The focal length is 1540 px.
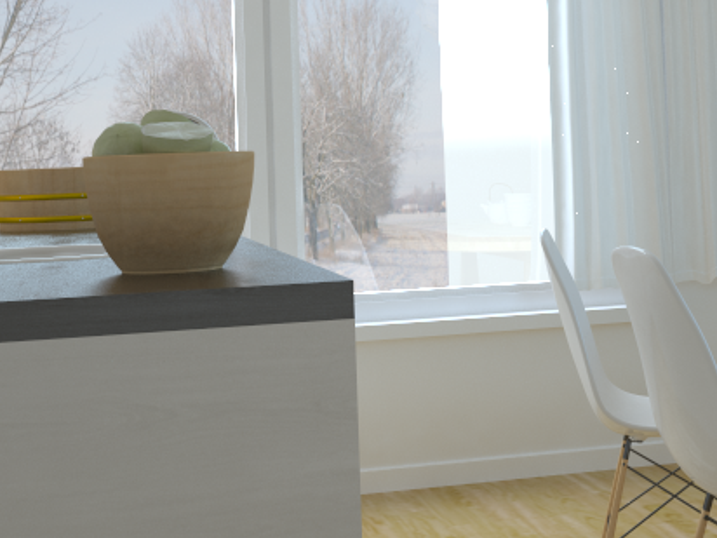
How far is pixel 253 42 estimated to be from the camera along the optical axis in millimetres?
5071

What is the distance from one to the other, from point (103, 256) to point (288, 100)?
113 inches

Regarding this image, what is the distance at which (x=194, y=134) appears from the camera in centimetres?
184

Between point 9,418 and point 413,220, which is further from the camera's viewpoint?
point 413,220

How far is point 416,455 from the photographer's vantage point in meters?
5.19

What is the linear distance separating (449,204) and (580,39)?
0.72 metres

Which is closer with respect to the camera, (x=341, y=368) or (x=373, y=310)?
(x=341, y=368)

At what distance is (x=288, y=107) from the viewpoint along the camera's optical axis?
510cm

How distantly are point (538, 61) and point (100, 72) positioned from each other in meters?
1.47

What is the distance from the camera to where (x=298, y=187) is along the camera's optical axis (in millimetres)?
5145

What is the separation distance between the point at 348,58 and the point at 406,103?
25 cm

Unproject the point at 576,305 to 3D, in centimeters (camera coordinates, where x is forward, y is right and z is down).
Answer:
(371, 52, 9)

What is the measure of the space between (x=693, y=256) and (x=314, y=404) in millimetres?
3777

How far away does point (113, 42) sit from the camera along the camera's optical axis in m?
5.03

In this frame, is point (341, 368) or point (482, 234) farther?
point (482, 234)

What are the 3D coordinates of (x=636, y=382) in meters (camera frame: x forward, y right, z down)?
(5.30, 0.95, 0.39)

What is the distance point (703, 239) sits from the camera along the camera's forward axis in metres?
5.21

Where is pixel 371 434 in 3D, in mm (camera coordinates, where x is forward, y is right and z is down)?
(5160, 48, 532)

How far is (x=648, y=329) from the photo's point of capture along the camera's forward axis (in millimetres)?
2773

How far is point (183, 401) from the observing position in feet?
5.29

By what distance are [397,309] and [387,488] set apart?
58 cm
